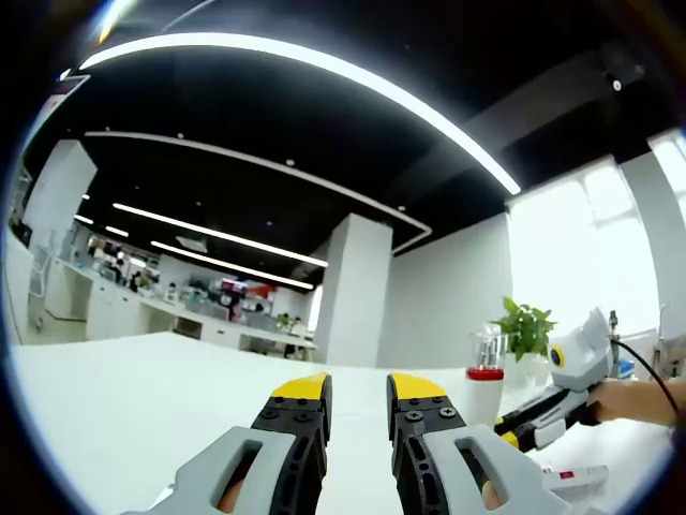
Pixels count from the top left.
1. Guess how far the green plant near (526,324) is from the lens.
Roughly 0.703 m
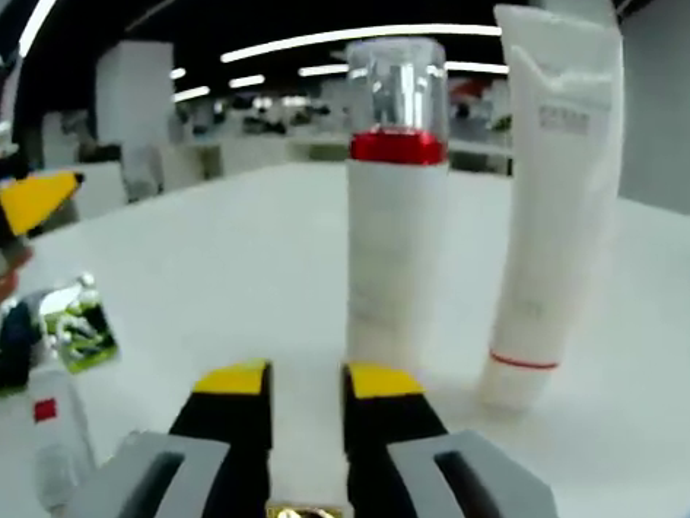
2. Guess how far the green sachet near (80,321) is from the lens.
Roughly 0.184 m
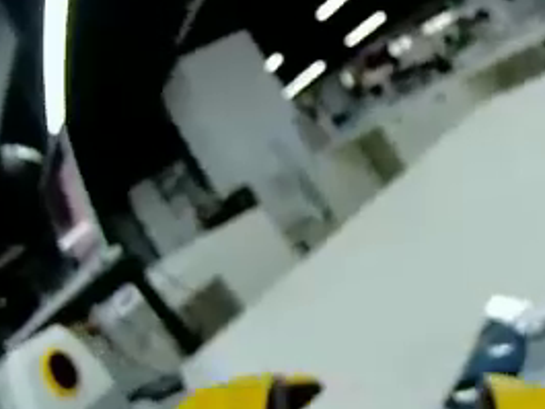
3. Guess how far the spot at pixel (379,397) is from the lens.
Roughly 0.239 m
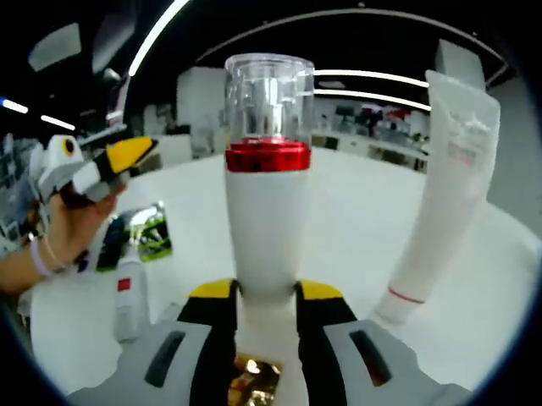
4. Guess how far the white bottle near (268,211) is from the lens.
Roughly 0.074 m
